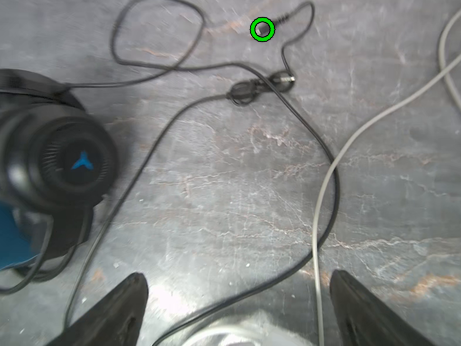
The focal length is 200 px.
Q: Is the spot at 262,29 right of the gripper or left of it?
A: right
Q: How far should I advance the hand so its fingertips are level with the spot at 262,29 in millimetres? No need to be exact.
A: 207 millimeters
